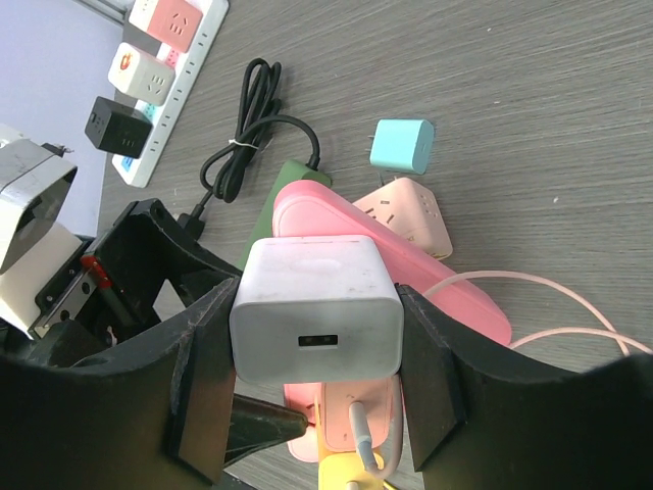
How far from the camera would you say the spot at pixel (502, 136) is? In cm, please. 30.4
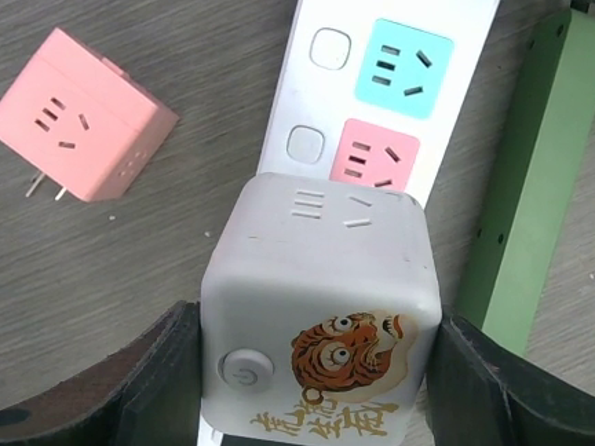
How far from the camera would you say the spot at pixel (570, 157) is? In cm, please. 27.5
